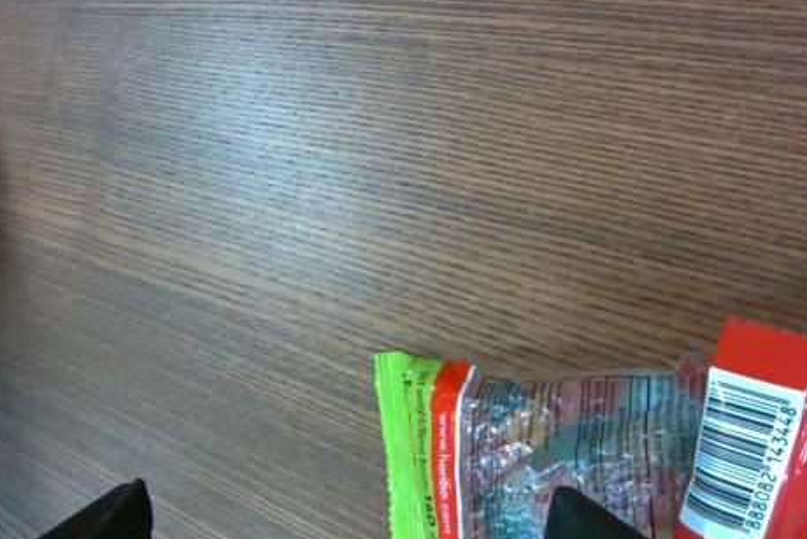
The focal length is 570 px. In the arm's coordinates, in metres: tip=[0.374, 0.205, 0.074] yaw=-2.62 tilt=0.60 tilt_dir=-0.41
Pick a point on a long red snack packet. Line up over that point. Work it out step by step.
Long red snack packet: pixel (799, 490)
Spot straight below the gripper: (437, 443)
Gap right in the picture ≈ 0.074 m
Gap up in the picture ≈ 0.002 m
Picture right, in the arm's axes = (cos(yaw), sin(yaw)) = (cos(-2.62), sin(-2.62)) = (-0.867, -0.498)
Picture up, in the arm's axes = (-sin(yaw), cos(yaw)) = (0.498, -0.867)
Move = gap right × picture right + gap up × picture up = 0.074 × (-0.867, -0.498) + 0.002 × (0.498, -0.867) = (-0.063, -0.039) m
New position = tip + move = (0.374, 0.205) + (-0.063, -0.039) = (0.311, 0.166) m
Distance to move = √((-0.063)² + (-0.039)²) = 0.074 m
Lined up already (within 0.02 m)? 0.074 ≥ 0.02, so no
